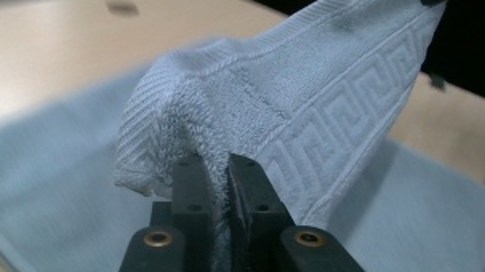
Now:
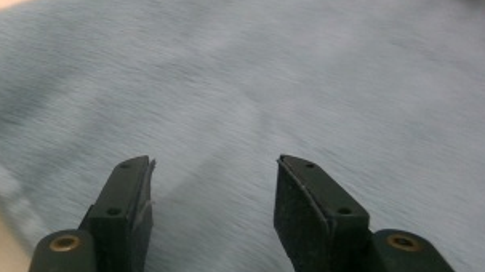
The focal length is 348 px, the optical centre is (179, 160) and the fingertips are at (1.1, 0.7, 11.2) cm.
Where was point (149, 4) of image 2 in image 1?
[73, 120]
